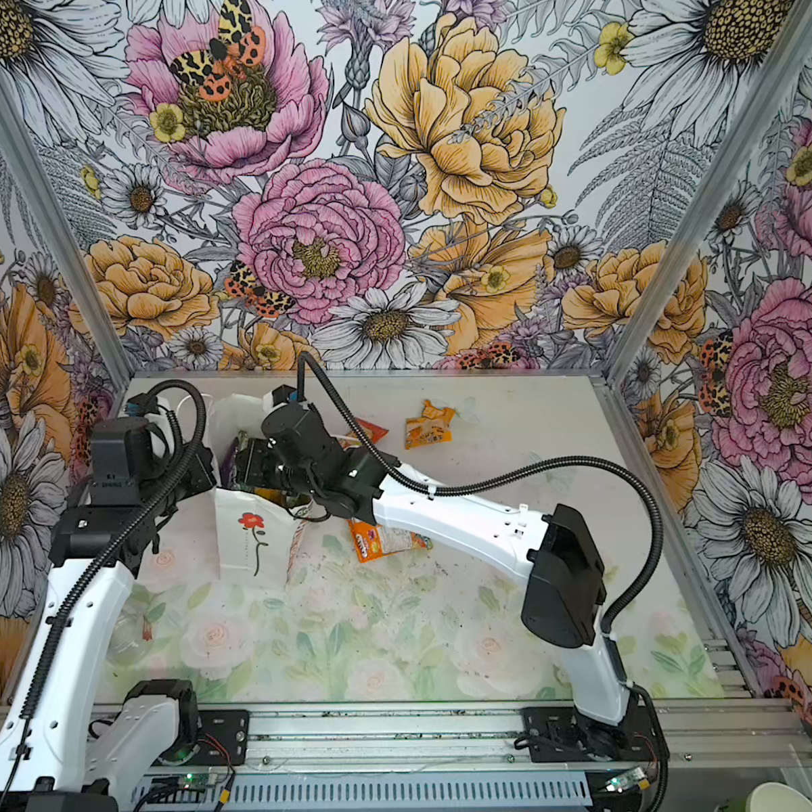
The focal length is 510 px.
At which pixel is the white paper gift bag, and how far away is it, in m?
(252, 538), 0.789 m
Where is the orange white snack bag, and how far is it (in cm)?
(370, 540), 91.7 cm
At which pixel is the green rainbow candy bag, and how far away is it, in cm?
(256, 473), 69.5 cm
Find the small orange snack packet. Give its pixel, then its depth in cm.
(434, 427), 109.4 cm
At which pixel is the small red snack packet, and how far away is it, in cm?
(373, 434), 108.2 cm
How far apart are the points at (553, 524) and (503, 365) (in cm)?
81.6
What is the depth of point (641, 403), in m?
1.184
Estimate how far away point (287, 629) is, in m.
0.853
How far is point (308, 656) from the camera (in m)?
0.824
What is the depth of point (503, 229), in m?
0.992
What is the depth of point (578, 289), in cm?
110.4
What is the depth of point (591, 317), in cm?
115.8
